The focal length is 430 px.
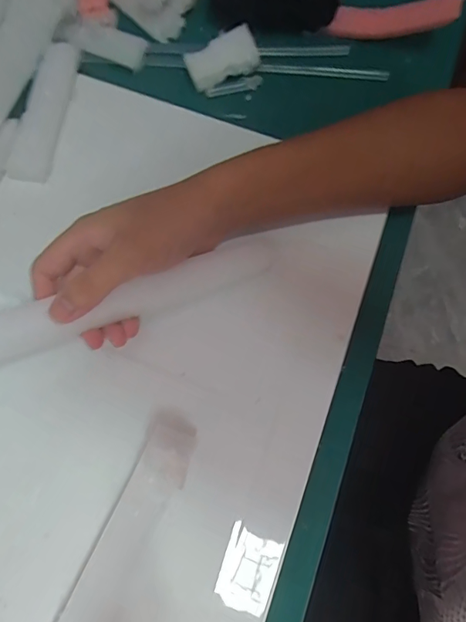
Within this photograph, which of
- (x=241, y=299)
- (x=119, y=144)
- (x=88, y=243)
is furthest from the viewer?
(x=119, y=144)

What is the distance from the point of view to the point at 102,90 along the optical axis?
1.186 ft

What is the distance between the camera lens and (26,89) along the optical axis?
1.128ft

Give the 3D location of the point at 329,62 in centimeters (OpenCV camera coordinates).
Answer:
(8.5, -22.1, 38.1)

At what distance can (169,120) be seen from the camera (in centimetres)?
35.6

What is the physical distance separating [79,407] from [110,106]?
246 millimetres

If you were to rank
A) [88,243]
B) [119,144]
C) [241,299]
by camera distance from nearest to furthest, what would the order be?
1. [88,243]
2. [241,299]
3. [119,144]

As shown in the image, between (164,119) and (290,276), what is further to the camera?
(164,119)

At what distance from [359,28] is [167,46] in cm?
16.9

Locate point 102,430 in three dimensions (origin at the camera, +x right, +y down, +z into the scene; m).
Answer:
(-0.092, 0.085, 0.305)

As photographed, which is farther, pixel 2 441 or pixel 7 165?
pixel 7 165

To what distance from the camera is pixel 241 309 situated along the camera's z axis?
31.1 cm

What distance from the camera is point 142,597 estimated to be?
271 millimetres

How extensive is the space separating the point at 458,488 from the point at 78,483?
0.914ft

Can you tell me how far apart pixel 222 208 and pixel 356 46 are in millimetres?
242

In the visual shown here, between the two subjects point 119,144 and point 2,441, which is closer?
point 2,441

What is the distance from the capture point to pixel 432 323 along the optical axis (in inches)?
42.42

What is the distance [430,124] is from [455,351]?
2.994 ft

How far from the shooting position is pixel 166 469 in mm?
237

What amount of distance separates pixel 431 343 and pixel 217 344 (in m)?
0.936

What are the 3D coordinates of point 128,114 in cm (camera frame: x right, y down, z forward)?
(-8.7, -16.4, 35.7)

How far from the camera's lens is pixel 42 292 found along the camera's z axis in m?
0.284

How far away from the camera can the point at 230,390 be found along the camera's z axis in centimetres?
30.9
